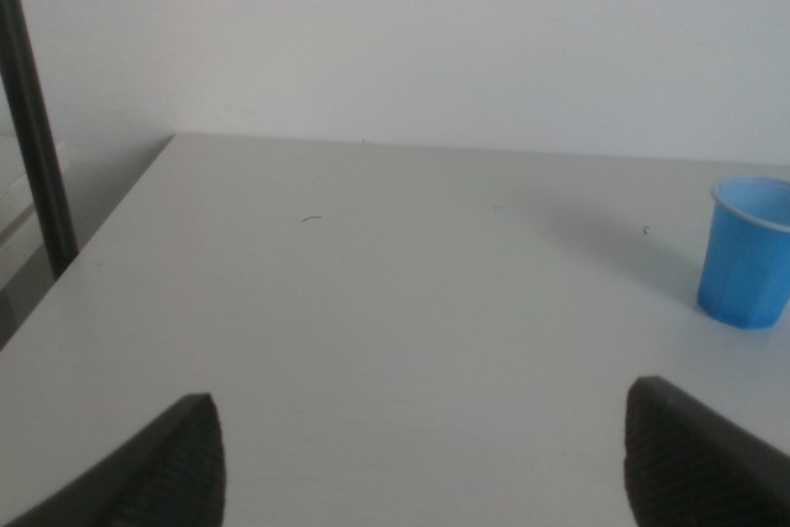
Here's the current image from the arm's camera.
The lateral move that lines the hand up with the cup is 20.0 cm right.
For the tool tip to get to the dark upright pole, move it 22.0 cm left, 0.0 cm up and 28.3 cm forward.
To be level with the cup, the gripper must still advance 25.5 cm.
